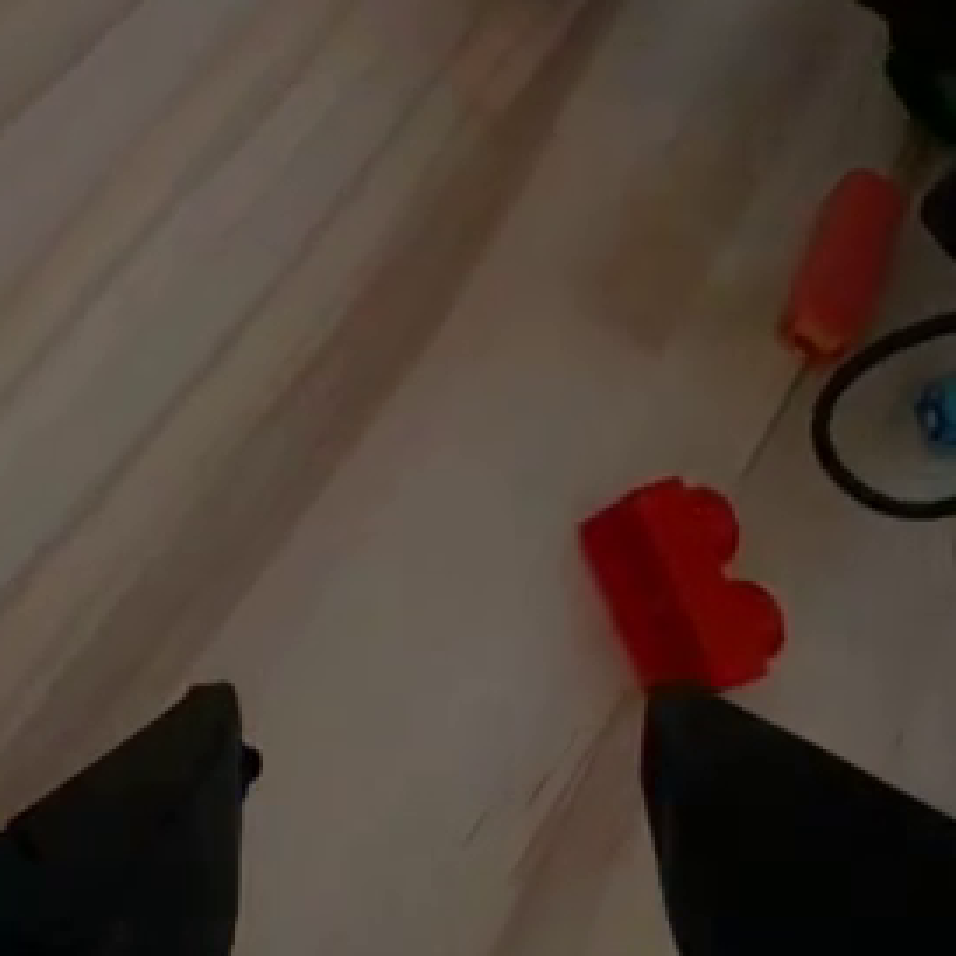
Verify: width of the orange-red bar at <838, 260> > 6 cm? No
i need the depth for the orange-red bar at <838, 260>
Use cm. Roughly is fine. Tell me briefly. The distance from the camera to the orange-red bar at <838, 260> is 40 cm.
